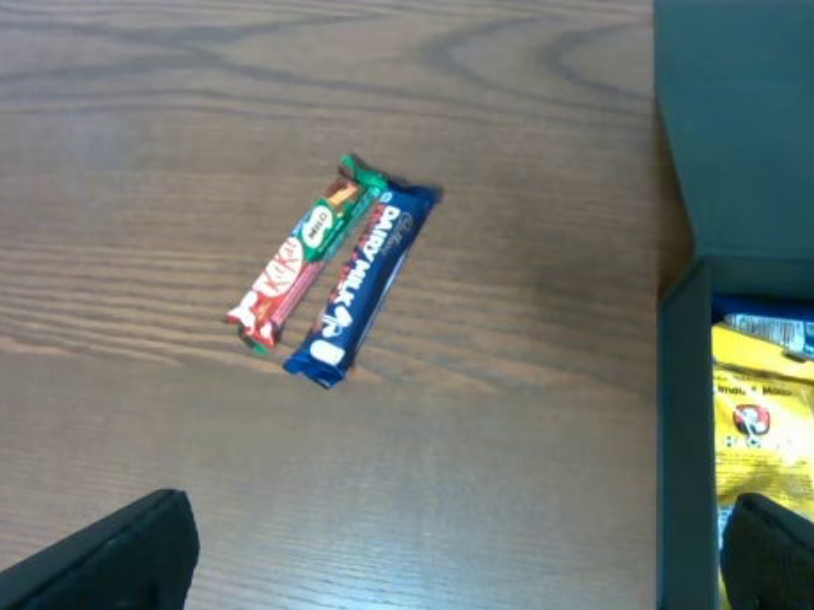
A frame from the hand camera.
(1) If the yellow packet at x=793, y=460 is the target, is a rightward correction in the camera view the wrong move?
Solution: no
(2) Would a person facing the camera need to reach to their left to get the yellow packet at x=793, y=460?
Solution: yes
